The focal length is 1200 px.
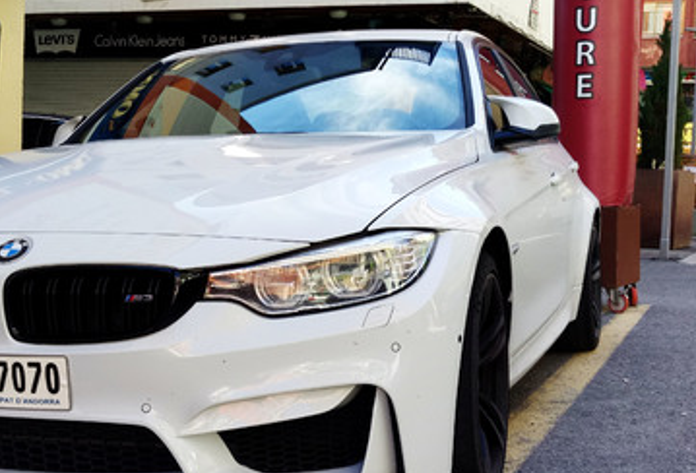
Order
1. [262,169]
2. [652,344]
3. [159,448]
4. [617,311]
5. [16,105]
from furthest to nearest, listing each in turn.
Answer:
[16,105] → [617,311] → [652,344] → [262,169] → [159,448]

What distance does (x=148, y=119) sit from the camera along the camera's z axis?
473 cm

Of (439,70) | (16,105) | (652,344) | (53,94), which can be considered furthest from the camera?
(53,94)

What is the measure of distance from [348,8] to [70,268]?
48.5 ft

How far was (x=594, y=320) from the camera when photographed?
6686 mm

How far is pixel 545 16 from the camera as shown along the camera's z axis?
22.0 m

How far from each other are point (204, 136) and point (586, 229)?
264 centimetres

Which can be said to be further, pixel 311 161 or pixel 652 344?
pixel 652 344

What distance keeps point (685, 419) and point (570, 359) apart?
147 centimetres

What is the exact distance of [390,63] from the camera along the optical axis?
464cm

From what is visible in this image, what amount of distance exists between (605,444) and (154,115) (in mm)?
2152

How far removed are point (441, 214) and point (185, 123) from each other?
5.42 feet

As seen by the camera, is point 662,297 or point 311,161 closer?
point 311,161

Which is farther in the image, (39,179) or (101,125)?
(101,125)

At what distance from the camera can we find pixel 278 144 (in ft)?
13.1

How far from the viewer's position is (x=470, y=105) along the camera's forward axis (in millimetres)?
4377

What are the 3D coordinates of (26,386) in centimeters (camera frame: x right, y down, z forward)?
(-79, 37, 290)

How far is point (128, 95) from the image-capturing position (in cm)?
496

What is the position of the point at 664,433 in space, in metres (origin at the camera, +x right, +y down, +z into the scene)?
(1.23, 0.77, 4.78)

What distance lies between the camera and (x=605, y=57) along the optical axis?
34.9ft

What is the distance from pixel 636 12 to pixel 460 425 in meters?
8.52

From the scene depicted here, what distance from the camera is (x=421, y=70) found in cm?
458

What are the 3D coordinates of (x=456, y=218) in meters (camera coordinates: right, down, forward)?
(0.30, -0.05, 3.37)
